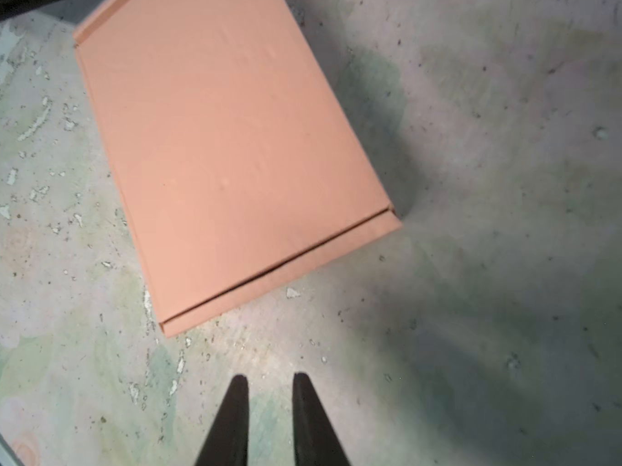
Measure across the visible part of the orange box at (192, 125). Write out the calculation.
Physical size ≈ 10.2 cm
Endpoints: (109, 166), (318, 64)
Size in pixels = √((318 - 109)² + (166 - 64)²) = 233 px
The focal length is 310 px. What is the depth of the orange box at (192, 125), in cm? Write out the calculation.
Distance = focal length × physical size / size in pixels = 310 × 10.2 / 233 = 13.6 cm
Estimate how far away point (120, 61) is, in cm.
14.9
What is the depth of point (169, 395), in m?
0.171
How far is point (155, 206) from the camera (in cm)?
13.4
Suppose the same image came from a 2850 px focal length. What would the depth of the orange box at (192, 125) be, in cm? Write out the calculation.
Distance = focal length × physical size / size in pixels = 2850 × 10.2 / 233 = 124.8 cm
